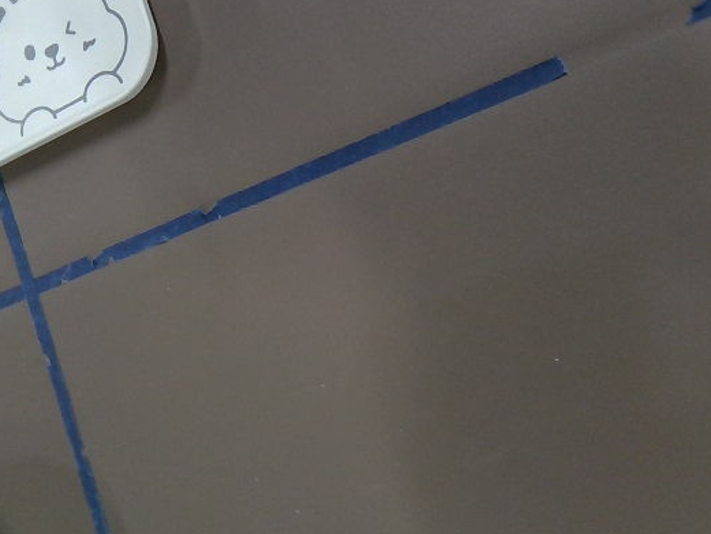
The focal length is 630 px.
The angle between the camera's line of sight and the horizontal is 73 deg.
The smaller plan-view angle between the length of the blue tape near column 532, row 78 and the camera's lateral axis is 20 deg.
